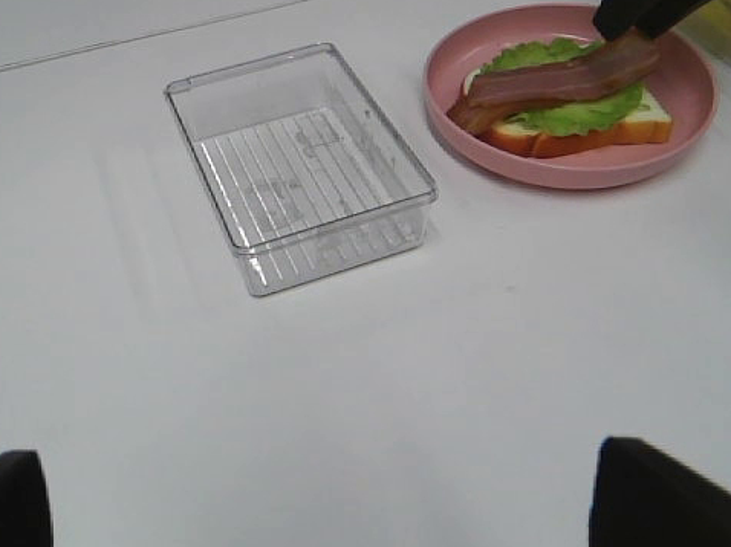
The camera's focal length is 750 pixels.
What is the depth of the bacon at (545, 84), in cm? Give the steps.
Real size ≈ 15.1 cm
Edges: (449, 114), (658, 50)
Size in pixels = √((658 − 449)² + (114 − 50)²) = 219 px
Distance = focal length × real size ÷ size in pixels = 750 × 15.1 ÷ 219 = 51.7 cm
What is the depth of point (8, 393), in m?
0.436
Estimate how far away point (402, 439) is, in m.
0.403
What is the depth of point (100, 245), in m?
0.514
